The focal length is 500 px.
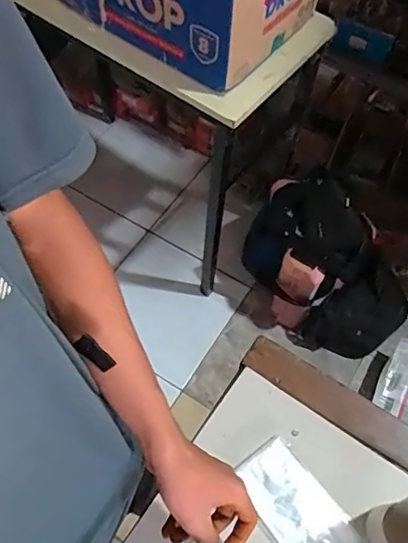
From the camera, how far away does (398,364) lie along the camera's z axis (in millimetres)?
1418

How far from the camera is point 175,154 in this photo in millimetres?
1930

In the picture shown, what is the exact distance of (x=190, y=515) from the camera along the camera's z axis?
1.518 feet

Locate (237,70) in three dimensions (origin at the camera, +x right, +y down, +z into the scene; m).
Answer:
(0.063, -0.371, 0.942)

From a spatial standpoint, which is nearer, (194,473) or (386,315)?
(194,473)

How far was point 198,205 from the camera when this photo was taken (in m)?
1.734

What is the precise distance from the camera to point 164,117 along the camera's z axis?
6.141 ft

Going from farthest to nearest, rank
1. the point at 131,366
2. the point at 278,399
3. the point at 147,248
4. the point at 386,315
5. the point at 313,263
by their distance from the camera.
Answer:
the point at 147,248, the point at 386,315, the point at 313,263, the point at 278,399, the point at 131,366

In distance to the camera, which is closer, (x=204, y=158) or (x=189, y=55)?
(x=189, y=55)

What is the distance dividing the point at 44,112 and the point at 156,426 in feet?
0.934

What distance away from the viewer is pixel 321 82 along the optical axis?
6.316ft

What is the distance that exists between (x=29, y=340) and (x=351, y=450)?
49.8cm

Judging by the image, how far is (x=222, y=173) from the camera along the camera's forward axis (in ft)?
3.853

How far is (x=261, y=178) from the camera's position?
179.2 centimetres

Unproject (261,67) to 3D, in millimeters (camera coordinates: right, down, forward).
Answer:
(110, -393, 980)

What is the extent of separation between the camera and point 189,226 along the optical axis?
1703mm

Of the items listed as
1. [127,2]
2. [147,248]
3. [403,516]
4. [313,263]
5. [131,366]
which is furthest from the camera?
[147,248]

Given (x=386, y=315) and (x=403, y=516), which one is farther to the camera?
(x=386, y=315)

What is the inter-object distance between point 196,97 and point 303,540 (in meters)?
0.773

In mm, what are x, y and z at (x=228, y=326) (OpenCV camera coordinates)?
(75, 172, 1545)

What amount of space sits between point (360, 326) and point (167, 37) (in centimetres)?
96.3

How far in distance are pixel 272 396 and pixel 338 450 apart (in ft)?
0.359

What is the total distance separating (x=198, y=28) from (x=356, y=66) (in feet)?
2.723
